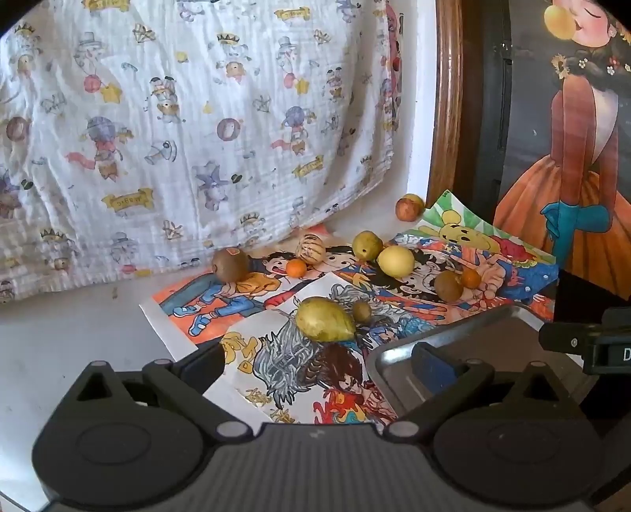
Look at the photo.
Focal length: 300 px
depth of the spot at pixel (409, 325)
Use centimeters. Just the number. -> 38.2
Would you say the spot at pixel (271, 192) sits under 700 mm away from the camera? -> yes
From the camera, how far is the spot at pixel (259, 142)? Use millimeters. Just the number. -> 413
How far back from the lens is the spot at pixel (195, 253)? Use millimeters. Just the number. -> 429
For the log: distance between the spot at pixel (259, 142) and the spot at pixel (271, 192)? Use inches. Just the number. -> 3.5
